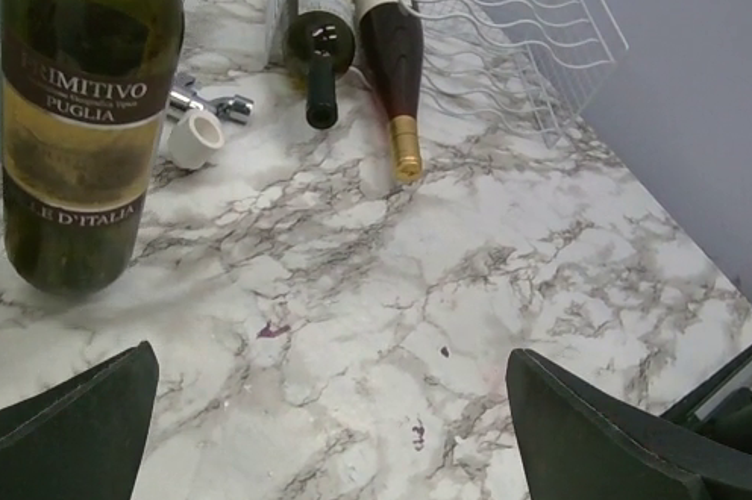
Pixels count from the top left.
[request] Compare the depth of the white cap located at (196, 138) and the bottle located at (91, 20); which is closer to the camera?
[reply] The bottle.
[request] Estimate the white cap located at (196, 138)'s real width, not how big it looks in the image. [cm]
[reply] 3.5 cm.
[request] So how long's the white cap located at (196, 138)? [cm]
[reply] 4.9 cm.
